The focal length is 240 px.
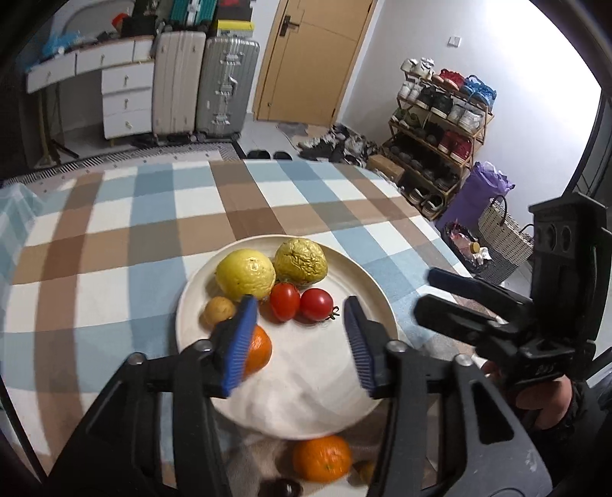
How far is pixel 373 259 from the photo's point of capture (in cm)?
30.9

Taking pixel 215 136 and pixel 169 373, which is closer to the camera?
pixel 169 373

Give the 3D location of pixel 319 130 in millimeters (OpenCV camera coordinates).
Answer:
(205, -1140, 2258)

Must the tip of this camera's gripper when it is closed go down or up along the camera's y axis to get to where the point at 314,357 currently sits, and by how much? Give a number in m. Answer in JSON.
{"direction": "down", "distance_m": 0.069}

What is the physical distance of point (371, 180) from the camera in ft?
1.633

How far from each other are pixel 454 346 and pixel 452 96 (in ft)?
5.292

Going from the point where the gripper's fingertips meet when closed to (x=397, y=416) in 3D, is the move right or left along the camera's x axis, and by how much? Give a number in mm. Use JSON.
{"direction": "right", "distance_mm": 26}

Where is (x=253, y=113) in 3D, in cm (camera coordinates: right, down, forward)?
(-44.1, -119.0, 196.7)

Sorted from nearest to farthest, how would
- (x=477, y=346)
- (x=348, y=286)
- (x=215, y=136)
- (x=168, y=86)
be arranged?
1. (x=477, y=346)
2. (x=348, y=286)
3. (x=168, y=86)
4. (x=215, y=136)

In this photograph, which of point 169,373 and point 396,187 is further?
point 396,187

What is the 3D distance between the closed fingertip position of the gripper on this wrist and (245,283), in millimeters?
68

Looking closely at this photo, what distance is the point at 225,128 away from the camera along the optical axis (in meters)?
1.435

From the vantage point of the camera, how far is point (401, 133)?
5.391 ft

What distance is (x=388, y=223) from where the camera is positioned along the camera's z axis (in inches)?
15.17

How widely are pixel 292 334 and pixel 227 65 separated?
153.4 centimetres

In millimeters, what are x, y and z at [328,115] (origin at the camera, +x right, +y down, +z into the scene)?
(316, -1372, 2335)

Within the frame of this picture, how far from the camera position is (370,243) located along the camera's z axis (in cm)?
33.3

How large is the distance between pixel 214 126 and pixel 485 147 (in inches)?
74.06

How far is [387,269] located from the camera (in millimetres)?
301

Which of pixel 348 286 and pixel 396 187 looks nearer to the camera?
pixel 348 286

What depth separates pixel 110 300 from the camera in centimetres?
16.7

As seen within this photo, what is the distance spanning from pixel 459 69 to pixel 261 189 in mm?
1925

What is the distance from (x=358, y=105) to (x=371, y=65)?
19.22 inches

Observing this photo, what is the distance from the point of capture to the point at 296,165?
1.472 feet

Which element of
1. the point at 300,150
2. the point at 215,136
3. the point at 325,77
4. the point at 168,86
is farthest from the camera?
the point at 325,77

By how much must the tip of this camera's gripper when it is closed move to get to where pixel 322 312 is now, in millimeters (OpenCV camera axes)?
(20, 29, 71)

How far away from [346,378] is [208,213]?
25.0 centimetres
